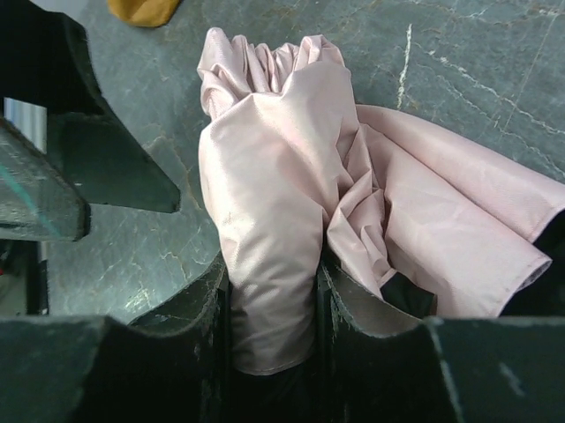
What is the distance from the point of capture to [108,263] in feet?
0.831

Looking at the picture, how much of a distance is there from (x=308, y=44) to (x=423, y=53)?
0.178 ft

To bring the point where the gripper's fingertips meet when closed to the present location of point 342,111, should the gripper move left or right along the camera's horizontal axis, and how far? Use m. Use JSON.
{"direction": "right", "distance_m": 0.024}

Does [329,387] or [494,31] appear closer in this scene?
[329,387]

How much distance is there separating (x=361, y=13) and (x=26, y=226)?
17.2 centimetres

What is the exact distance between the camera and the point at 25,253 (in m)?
0.313

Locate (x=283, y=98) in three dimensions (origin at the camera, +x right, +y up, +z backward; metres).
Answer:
(0.001, 0.037, -0.112)

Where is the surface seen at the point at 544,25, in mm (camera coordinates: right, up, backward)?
(97, 69, -127)

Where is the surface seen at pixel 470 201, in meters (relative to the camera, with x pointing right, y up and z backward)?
(0.062, 0.004, -0.113)

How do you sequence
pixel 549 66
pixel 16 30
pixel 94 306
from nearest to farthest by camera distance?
pixel 549 66, pixel 16 30, pixel 94 306

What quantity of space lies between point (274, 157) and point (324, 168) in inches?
0.67

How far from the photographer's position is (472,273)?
10.3 centimetres

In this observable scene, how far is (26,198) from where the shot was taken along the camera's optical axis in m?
0.096

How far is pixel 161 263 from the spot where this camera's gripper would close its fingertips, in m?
0.102

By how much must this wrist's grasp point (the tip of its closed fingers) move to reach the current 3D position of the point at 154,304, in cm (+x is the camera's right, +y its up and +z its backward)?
(-7.7, -4.0, -6.6)

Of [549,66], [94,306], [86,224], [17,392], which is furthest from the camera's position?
[94,306]

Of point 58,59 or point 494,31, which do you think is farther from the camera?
point 58,59

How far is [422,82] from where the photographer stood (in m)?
0.148

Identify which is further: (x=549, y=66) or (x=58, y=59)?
(x=58, y=59)

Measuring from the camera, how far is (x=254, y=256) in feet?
0.339

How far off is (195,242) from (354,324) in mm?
151

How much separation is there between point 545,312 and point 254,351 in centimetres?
9.0

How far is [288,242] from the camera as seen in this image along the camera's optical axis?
4.12 inches

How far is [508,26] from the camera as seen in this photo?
0.134 metres

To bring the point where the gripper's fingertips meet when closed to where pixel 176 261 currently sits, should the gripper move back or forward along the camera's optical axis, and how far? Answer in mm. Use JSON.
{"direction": "forward", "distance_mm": 63}

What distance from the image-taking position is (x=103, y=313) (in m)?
0.243

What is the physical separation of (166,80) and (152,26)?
0.215 feet
